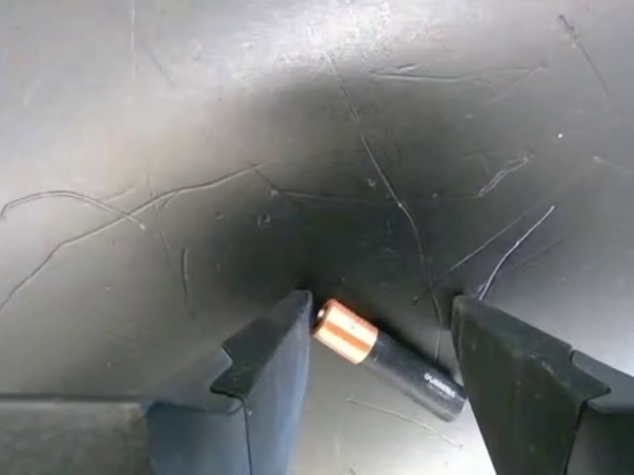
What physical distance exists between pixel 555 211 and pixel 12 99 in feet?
0.41

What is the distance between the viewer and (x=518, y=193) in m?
0.10

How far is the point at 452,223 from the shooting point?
0.332 ft

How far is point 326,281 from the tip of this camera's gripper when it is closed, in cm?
1.6

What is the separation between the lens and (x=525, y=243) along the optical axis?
3.97 inches

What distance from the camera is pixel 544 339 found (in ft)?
0.25

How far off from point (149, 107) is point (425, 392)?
9.9 cm

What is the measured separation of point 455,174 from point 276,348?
56 mm

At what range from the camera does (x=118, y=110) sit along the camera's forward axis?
98 millimetres

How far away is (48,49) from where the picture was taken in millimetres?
95

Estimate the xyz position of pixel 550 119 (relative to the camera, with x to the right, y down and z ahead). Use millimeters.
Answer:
(51, -26, 91)

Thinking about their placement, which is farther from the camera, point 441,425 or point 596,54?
point 441,425

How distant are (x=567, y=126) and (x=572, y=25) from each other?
0.067ft

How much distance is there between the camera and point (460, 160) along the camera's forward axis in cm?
9.6

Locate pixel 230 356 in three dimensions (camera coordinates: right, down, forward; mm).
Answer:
(-14, 20, 70)

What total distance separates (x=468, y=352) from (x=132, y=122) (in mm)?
91

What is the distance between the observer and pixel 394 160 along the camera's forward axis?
3.83 inches

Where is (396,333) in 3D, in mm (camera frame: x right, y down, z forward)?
(21, 25, 112)

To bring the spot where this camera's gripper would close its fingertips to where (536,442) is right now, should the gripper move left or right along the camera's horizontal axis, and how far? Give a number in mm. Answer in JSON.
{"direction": "right", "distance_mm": 19}

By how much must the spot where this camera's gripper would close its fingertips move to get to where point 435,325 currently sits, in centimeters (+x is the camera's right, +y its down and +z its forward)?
(1.5, 0.3, 0.1)

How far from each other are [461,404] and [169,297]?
0.08 metres

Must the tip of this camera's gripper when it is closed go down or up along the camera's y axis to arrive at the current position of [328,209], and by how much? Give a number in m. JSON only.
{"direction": "up", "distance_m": 0.027}

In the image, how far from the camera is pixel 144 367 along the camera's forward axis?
4.72 inches

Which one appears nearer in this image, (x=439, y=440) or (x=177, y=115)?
(x=177, y=115)

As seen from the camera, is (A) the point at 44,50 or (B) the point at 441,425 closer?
(A) the point at 44,50
